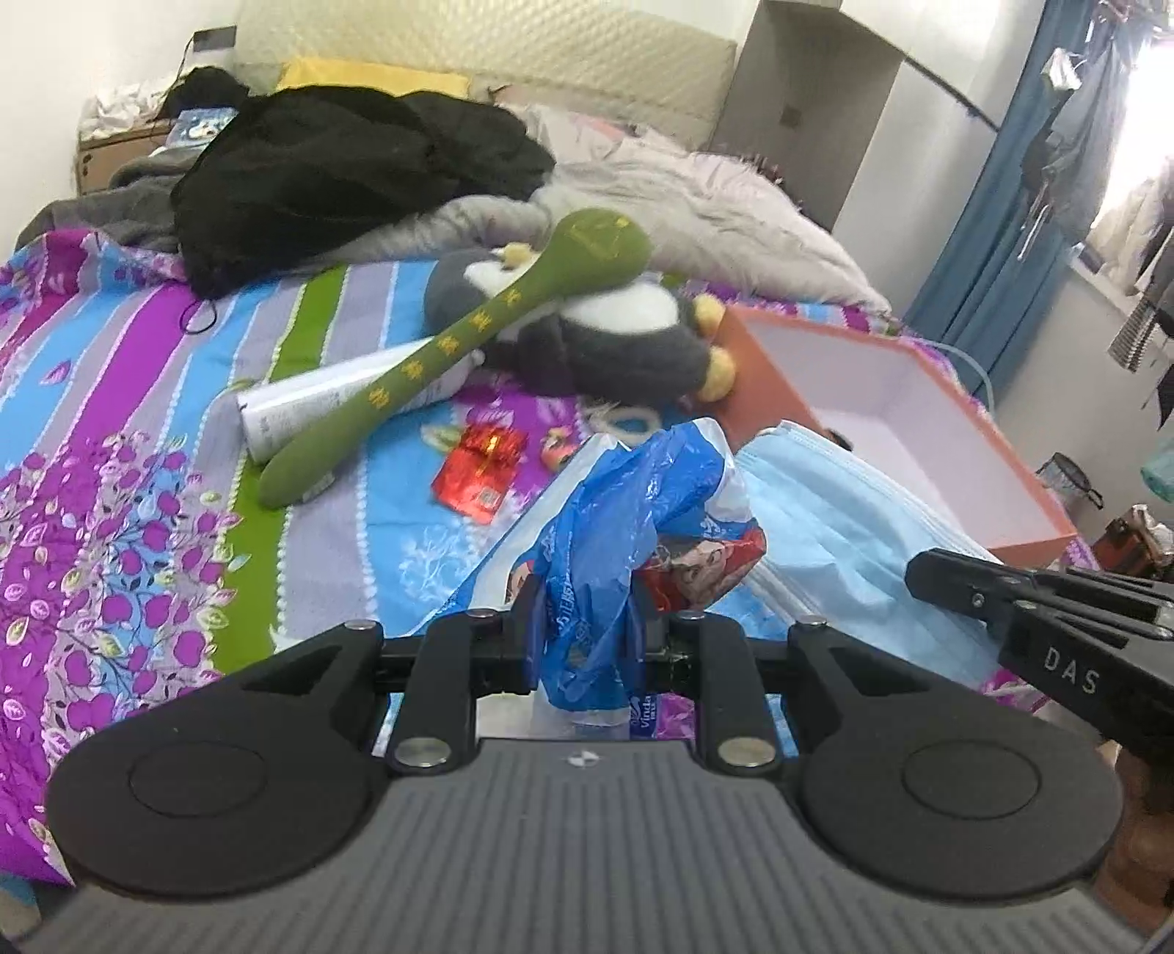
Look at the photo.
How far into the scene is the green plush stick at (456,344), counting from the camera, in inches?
The green plush stick at (456,344) has a depth from the camera of 17.4 inches.

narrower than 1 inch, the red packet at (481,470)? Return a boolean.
false

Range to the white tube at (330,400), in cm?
In camera coordinates, the white tube at (330,400) has a depth of 40.5 centimeters.

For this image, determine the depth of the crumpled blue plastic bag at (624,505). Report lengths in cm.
The crumpled blue plastic bag at (624,505) sits 16.9 centimeters from the camera.

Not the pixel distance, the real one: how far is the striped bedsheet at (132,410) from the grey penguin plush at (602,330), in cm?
The 3D distance between the striped bedsheet at (132,410) and the grey penguin plush at (602,330) comes to 45.9 centimeters.

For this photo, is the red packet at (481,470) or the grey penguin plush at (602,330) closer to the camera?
In this photo, of the red packet at (481,470) and the grey penguin plush at (602,330), the one closer to the camera is the red packet.

